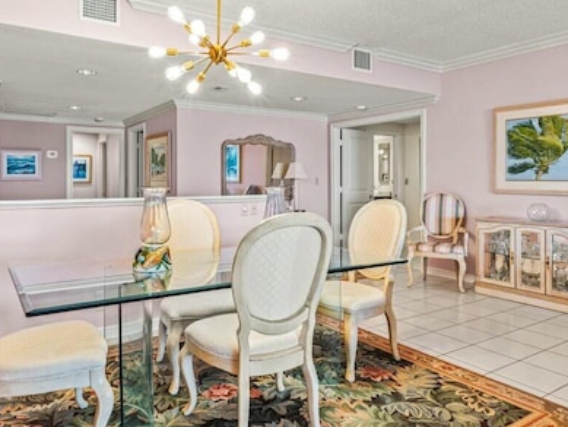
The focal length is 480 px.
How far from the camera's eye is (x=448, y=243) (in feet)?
17.0

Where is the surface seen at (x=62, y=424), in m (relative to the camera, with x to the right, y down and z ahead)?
(-1.02, 0.97, 2.23)

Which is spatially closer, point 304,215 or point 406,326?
point 304,215

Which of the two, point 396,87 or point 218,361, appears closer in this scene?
point 218,361

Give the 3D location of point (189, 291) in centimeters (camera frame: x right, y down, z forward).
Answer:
(-40, 33, 205)

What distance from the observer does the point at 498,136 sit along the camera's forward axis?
4.88m

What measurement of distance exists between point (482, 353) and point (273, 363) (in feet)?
5.89

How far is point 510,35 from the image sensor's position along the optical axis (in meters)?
4.28

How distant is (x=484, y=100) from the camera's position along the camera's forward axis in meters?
4.99

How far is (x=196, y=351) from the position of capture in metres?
2.17

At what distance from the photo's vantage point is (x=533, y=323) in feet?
12.8

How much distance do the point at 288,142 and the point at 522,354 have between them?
436 cm

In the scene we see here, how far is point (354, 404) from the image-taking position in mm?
2492

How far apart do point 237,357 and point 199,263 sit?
78 centimetres

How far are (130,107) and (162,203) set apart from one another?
14.5 ft

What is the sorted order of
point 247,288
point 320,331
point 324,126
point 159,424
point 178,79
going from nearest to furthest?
point 247,288 → point 159,424 → point 320,331 → point 178,79 → point 324,126

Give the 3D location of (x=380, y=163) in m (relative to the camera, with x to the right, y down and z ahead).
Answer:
(1.48, -0.79, 7.47)

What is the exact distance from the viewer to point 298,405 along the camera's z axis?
2.45 metres

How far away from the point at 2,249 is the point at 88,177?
6.38 m

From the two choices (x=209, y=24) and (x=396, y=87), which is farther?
(x=396, y=87)

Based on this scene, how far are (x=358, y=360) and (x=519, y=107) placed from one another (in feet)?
10.2

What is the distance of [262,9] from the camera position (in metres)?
3.46

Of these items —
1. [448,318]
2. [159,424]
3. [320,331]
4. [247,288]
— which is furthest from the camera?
[448,318]
